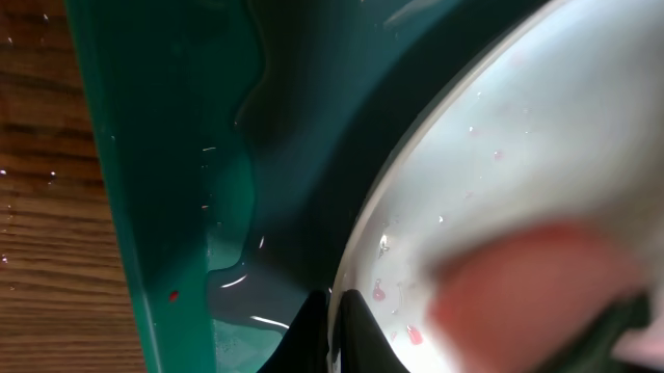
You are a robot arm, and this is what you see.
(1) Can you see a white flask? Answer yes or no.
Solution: No.
(2) Point to the wet tray floor.
Solution: [178, 155]
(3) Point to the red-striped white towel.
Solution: Not in view.
(4) the depth at the spot at [306, 103], in centimeters?
Solution: 7.6cm.
